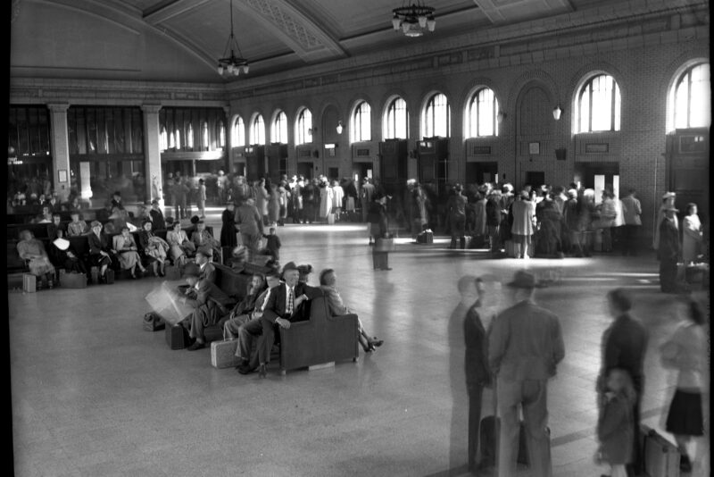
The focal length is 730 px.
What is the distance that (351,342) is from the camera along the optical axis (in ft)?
27.2

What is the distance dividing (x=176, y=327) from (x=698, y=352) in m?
6.67

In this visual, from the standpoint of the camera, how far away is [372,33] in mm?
24516

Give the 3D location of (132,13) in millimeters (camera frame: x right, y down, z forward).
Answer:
(-9814, -9814, 31812)

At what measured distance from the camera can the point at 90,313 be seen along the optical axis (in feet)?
37.1

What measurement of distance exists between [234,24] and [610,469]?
92.1 feet

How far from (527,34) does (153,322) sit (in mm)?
13708

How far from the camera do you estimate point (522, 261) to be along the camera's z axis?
1504 centimetres

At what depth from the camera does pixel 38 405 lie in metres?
7.00

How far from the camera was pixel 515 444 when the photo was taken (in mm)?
4406

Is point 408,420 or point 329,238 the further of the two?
point 329,238

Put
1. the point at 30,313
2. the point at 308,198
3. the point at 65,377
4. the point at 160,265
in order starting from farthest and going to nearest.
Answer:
the point at 308,198
the point at 160,265
the point at 30,313
the point at 65,377

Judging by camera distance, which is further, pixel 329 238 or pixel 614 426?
pixel 329 238

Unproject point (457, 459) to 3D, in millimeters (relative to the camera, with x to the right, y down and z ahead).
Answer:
(742, 1633, 5379)

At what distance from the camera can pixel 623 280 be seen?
41.2 feet

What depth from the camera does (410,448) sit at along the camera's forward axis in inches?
226

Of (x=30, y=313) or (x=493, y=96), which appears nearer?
(x=30, y=313)

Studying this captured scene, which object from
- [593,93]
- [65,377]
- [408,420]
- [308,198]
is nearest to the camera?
[408,420]

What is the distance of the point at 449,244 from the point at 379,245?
3292 millimetres

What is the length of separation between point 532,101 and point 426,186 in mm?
4485

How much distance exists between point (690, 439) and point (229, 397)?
176 inches

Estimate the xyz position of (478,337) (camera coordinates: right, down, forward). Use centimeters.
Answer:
(78, 63, 464)

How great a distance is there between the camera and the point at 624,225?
625 inches
